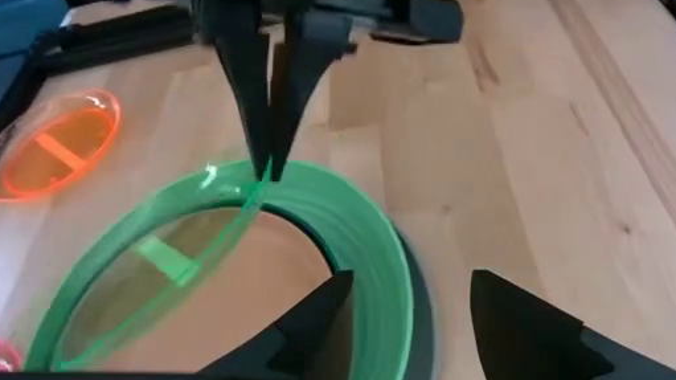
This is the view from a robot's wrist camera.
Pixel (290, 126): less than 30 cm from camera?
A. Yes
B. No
A
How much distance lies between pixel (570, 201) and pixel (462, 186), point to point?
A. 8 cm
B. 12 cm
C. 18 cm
A
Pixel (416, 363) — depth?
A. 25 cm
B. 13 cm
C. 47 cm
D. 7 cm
A
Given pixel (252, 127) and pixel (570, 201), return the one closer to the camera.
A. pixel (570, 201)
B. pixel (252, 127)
B
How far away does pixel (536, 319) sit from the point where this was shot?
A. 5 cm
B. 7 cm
B
